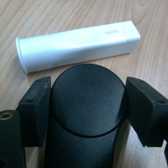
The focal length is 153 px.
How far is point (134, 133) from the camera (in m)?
0.101
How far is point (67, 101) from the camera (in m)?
0.086
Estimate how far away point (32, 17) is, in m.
0.145
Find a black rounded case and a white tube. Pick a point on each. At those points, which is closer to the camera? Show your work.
Black rounded case: pixel (87, 105), depth ≈ 8.5 cm
White tube: pixel (77, 45), depth ≈ 10.7 cm
Comparison: 8.5 < 10.7
Closer: black rounded case
